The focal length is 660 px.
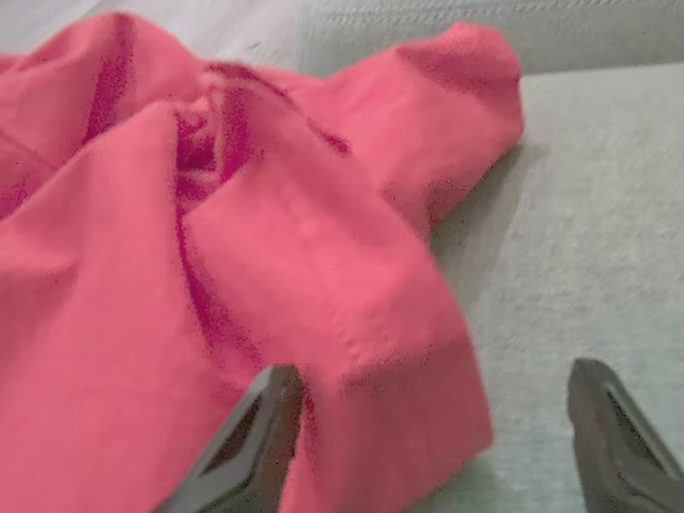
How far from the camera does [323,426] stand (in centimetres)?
10.4

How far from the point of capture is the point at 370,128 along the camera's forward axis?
0.179m

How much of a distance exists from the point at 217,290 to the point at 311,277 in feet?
0.072

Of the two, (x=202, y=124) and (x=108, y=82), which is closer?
(x=202, y=124)

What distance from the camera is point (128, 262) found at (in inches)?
5.51

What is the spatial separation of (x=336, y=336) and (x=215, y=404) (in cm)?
2.9

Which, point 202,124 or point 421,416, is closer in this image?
point 421,416

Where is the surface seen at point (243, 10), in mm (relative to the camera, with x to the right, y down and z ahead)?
(-207, -530, 1535)

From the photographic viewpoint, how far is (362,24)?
18.72 inches

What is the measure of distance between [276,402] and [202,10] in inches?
64.12

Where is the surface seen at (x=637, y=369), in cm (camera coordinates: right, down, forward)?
(6.3, 2.4, 13.4)

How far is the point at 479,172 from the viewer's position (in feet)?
0.609

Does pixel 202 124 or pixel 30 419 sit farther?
pixel 202 124

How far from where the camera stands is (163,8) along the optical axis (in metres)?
1.667

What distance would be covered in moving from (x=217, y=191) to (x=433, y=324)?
5.8 centimetres

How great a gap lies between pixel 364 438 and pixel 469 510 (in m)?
0.032

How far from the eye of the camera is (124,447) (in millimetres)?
120

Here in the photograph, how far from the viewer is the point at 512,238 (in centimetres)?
17.8

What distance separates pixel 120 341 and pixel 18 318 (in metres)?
0.036

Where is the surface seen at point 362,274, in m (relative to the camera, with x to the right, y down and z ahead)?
(0.003, 0.003, 0.112)

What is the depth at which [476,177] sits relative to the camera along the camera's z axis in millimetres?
185

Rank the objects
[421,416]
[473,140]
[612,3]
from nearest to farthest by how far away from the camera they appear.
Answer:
[421,416]
[473,140]
[612,3]

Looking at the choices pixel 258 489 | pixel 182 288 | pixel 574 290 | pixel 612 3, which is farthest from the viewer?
pixel 612 3
